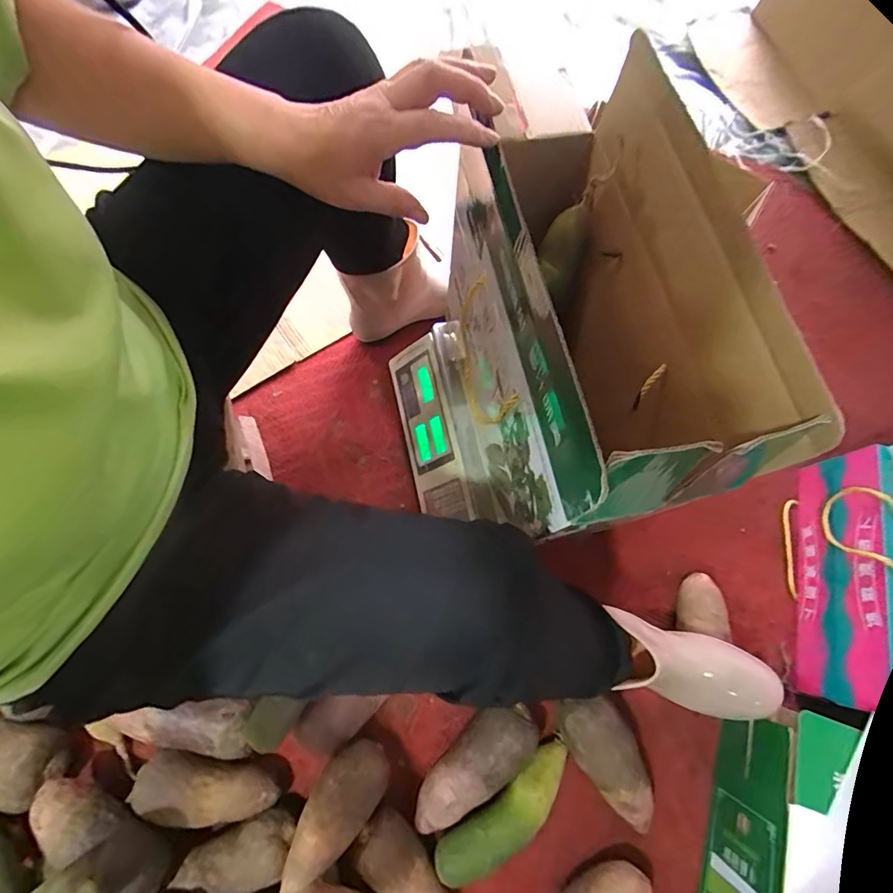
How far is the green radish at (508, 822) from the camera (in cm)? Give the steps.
Opposite edges: (437, 877), (567, 756)
True span ≈ 21.3 cm
Span in the image = √((567 − 437)² + (877 − 756)²) = 178 px
Focal length ≈ 450 px
Distance from the camera = focal length × true span / span in the image = 450 × 21.3 / 178 = 53.8 cm
